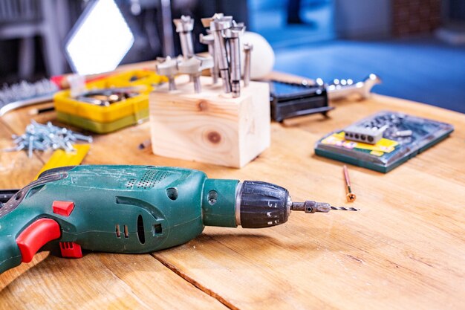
Operator: How wide is the drill bit in chuck seen at 317,207, so I know how far to open the claw?
Robot: approx. 0.3 inches
Operator: What distance is the drill bit in chuck seen at 317,207 from the camera at?
Robot: approx. 28.1 inches
Operator: What's the 3D distance the drill bit in chuck seen at 317,207 to the yellow tool case seen at 114,110?
Robot: approx. 14.4 inches
